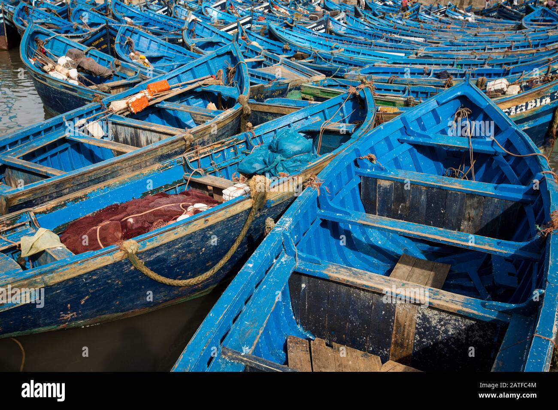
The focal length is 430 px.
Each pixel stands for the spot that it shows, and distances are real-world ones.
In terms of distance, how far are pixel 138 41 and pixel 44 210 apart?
11338mm

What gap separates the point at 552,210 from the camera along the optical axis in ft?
15.3

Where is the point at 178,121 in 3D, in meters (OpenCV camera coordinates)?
(-2.33, -1.94, 9.98)

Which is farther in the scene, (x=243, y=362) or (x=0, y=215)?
(x=0, y=215)

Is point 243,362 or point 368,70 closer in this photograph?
point 243,362

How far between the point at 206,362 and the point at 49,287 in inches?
103

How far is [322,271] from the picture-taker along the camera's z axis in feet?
13.9

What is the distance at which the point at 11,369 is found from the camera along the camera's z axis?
5.38 m

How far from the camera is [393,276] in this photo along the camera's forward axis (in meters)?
5.39

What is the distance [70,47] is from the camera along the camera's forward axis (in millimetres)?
13648

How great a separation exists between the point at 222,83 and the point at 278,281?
25.9ft

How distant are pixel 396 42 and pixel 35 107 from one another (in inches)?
620

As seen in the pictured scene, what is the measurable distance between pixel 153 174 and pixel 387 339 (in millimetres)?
4462

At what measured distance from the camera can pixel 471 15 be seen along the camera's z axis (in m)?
30.8

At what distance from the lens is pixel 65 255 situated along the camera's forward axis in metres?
5.17

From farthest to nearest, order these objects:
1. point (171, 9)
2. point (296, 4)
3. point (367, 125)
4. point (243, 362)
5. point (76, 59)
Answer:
1. point (296, 4)
2. point (171, 9)
3. point (76, 59)
4. point (367, 125)
5. point (243, 362)

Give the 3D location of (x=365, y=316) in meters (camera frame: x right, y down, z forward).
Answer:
(0.86, 1.10, 4.27)

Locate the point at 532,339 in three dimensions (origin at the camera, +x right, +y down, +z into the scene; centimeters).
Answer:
(183, 97, 312)

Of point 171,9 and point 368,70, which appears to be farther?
point 171,9

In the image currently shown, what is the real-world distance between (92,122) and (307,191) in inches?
219

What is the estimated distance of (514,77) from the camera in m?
11.1

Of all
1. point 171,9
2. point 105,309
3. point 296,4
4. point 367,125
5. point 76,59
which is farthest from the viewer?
point 296,4

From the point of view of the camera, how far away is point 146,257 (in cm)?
528
